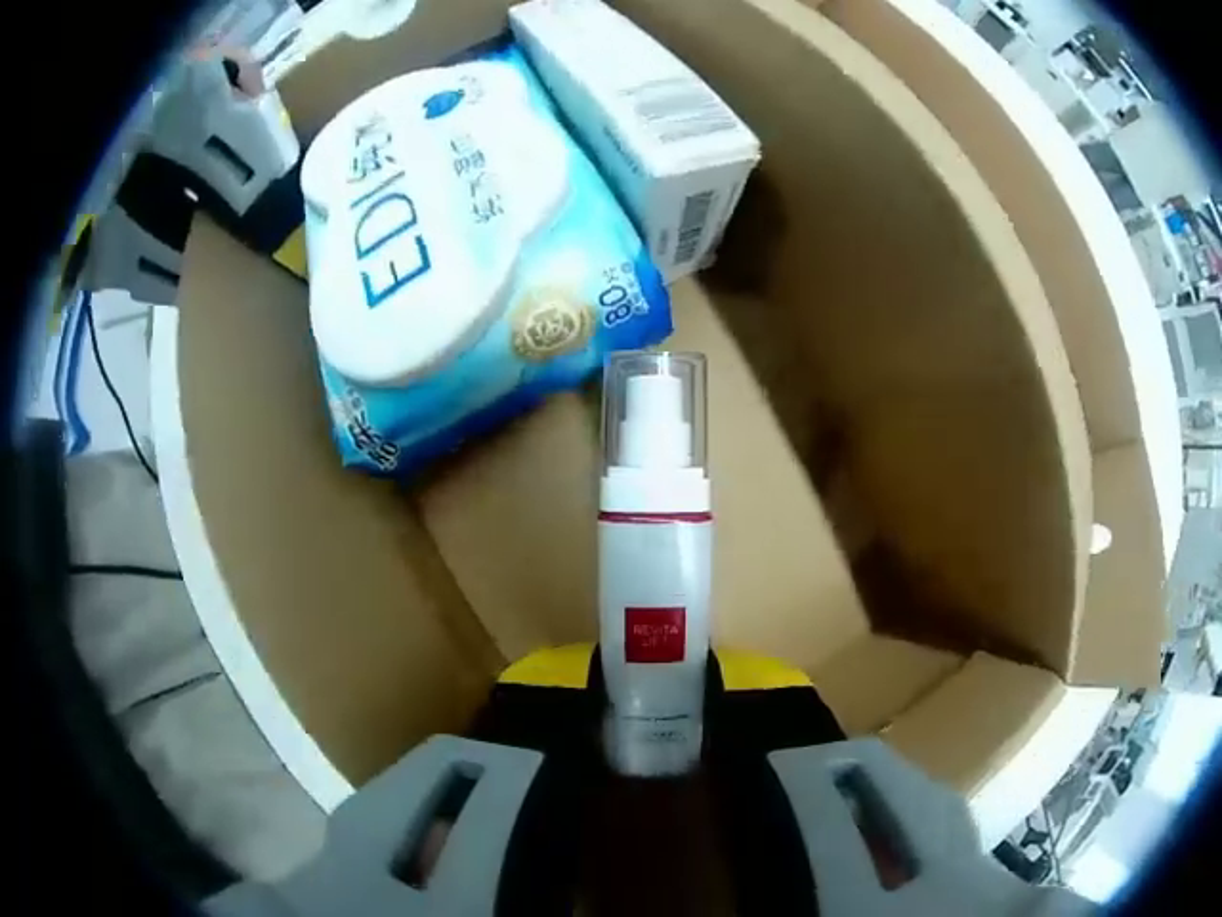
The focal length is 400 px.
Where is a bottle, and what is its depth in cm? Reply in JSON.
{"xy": [655, 511], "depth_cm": 9.3}
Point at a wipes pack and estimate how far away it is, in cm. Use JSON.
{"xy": [482, 268], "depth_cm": 7.0}
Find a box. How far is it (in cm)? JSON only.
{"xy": [905, 467], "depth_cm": 10.0}
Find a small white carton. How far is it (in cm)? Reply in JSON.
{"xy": [676, 153], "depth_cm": 6.6}
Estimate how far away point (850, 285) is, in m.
0.084
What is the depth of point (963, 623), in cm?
9.5
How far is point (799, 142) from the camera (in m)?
0.066
